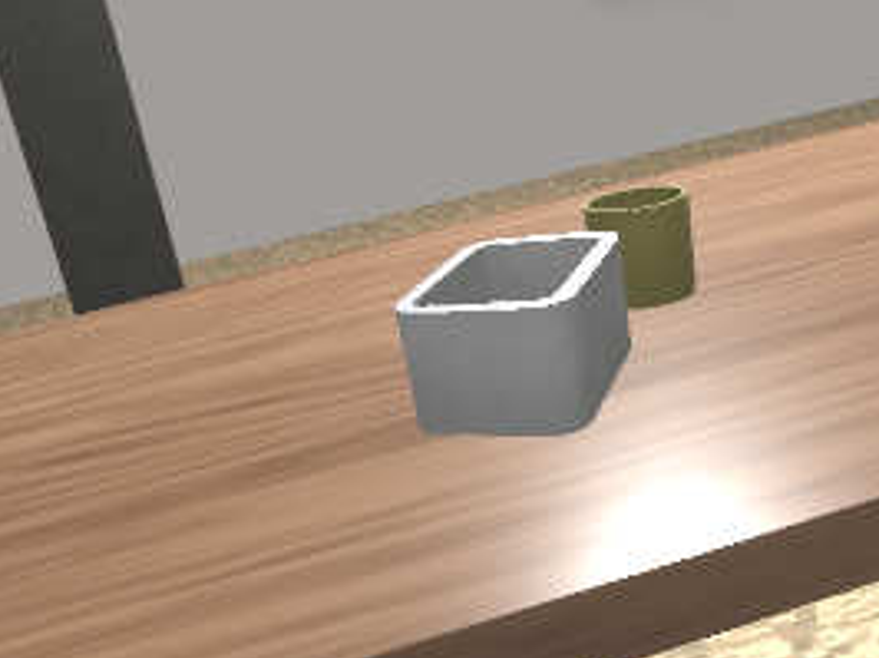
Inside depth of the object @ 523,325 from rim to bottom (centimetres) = 4.7
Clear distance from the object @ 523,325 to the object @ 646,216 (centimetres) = 4.1
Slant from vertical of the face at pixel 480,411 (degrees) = 0
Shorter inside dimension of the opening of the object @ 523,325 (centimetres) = 6.2
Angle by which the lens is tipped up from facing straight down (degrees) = 72
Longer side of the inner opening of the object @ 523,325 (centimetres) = 9.2
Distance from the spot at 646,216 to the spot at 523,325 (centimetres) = 15.1
